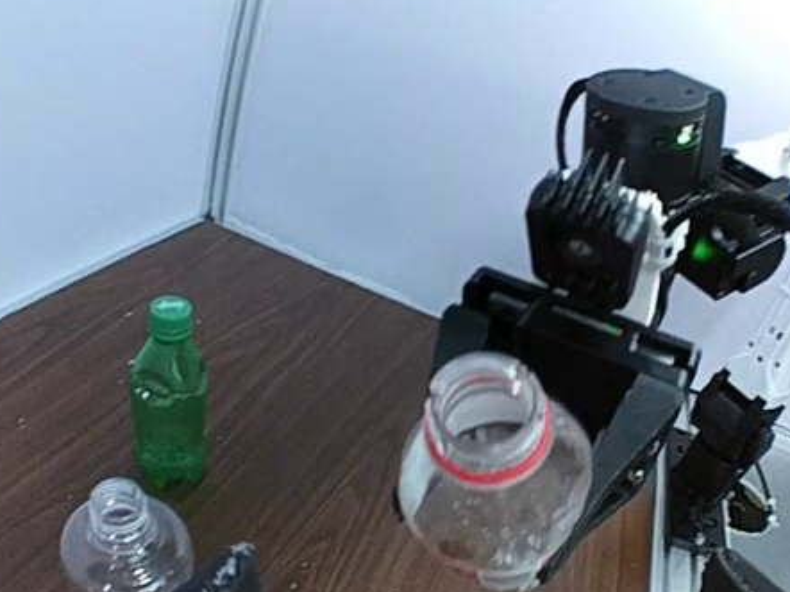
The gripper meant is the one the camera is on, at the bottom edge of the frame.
> Would you say the green bottle at (168, 408) is less than 20 in from the gripper's fingertips? Reply YES or NO.
YES
> Robot, how far are your fingertips from the green cap at (172, 312), in inches?
around 13.7 in
